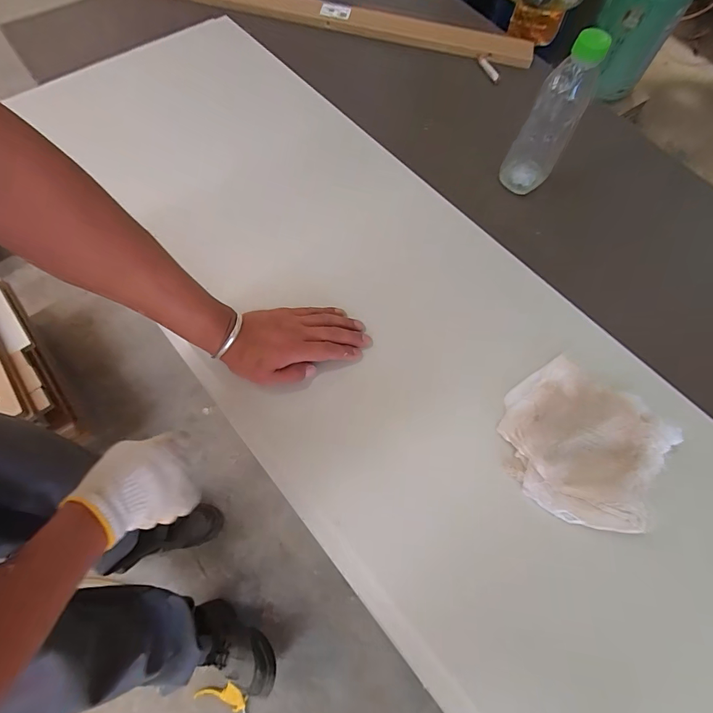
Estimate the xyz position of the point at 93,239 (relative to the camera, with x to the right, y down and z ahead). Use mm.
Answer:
(-215, -96, 322)

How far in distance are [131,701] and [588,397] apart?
1.12 meters

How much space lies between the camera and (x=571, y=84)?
52.3cm

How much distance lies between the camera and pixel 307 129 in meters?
0.70

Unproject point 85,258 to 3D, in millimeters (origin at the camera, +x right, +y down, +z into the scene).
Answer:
(-226, -82, 328)

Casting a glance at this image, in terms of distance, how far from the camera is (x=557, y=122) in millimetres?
552

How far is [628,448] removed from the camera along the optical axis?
43.5 cm

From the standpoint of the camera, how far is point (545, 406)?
0.46 meters

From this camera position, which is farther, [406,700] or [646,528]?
[406,700]

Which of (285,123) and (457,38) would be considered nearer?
(285,123)

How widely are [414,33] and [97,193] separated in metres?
0.79

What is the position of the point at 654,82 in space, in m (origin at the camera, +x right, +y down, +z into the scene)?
(1.323, -1.217, 1.749)

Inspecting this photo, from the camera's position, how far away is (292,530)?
100.9 centimetres

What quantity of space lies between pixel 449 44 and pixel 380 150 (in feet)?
1.33

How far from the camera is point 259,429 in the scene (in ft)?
1.52

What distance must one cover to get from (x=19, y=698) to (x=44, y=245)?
55.6 cm

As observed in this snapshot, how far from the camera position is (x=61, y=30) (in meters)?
0.73

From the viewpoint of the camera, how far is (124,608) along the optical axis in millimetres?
696

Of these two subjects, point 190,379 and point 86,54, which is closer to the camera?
point 86,54

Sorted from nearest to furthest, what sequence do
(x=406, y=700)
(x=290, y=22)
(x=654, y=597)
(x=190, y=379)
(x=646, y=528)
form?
1. (x=654, y=597)
2. (x=646, y=528)
3. (x=290, y=22)
4. (x=406, y=700)
5. (x=190, y=379)

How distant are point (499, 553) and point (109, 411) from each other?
44.56 inches

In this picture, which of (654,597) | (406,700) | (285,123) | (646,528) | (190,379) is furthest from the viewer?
(190,379)

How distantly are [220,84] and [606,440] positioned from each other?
862 mm
